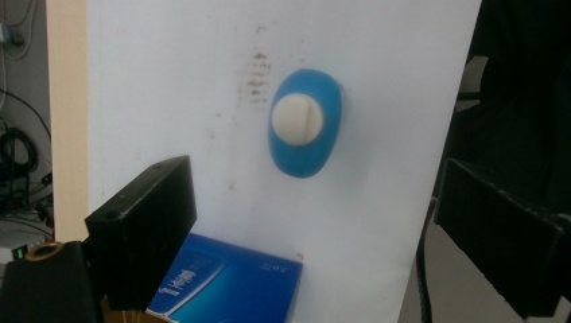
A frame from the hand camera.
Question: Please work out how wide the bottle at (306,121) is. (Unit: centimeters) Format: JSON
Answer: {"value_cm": 5.0}

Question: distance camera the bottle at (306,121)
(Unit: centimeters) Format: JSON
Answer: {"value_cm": 18.2}

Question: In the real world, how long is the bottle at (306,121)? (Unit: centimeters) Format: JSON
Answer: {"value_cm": 8.2}

